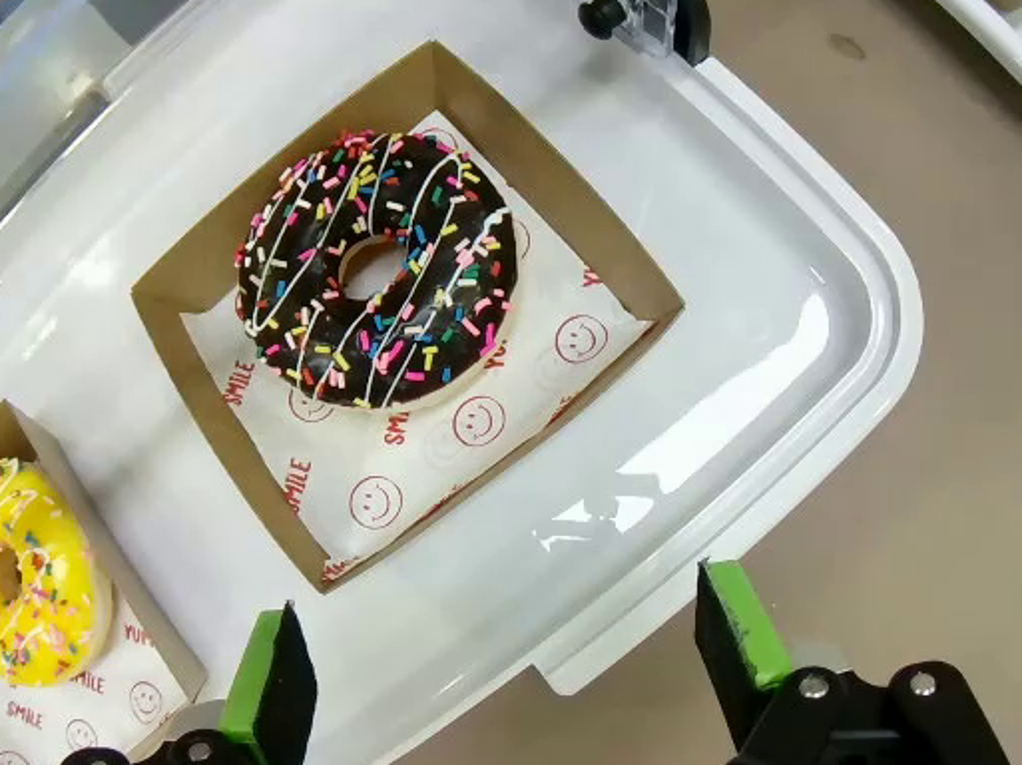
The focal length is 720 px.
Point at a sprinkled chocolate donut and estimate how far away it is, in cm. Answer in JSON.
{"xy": [389, 349], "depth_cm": 21.3}
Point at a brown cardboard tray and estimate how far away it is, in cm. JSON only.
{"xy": [196, 275], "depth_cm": 25.3}
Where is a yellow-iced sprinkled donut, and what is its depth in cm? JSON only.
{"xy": [26, 590], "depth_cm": 22.8}
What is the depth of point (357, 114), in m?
0.24
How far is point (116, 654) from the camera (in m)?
0.25
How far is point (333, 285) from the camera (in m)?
0.22
